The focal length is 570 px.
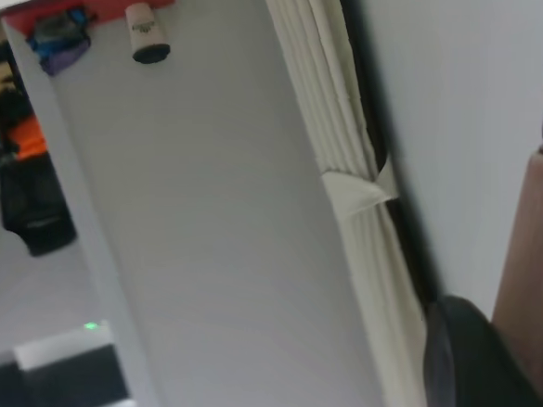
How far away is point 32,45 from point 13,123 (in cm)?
170.6

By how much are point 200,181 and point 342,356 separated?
1.994 ft

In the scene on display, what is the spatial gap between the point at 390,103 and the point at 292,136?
1.308 ft

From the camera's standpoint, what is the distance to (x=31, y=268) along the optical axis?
348.7 cm

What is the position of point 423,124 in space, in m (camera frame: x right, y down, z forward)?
(0.261, -0.135, 0.974)

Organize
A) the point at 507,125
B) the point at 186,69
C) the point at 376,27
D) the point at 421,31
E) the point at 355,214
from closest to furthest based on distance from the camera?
1. the point at 507,125
2. the point at 421,31
3. the point at 376,27
4. the point at 355,214
5. the point at 186,69

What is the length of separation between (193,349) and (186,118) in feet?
1.978

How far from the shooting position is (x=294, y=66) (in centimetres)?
120.3

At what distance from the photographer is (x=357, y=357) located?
1.536m

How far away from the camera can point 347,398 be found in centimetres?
154.6

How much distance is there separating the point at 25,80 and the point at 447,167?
1041 millimetres

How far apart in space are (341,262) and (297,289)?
0.136m

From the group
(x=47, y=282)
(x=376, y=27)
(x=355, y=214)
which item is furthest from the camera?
(x=47, y=282)

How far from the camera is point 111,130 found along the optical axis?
1444mm

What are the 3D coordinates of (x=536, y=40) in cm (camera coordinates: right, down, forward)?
(26.9, -16.6, 57.9)

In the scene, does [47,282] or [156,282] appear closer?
[156,282]

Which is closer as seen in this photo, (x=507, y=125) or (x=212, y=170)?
(x=507, y=125)

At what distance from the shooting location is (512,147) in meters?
0.701

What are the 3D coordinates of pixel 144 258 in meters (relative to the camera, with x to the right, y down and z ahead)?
(-0.327, 0.141, 1.470)

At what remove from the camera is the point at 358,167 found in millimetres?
1164

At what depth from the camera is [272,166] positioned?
1.472 m

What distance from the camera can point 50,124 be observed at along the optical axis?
56.45 inches
